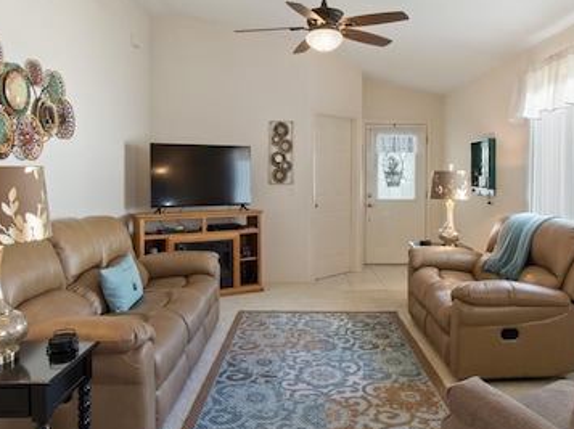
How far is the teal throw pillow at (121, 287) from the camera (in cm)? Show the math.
Endpoints: (114, 262), (129, 310)
True size: about 32.1 cm
Apparent size = sqrt((129 - 114)^2 + (310 - 262)^2) = 50 px
Focal length: about 510 px
Depth = focal length * true size / apparent size = 510 * 32.1 / 50 = 327.4 cm
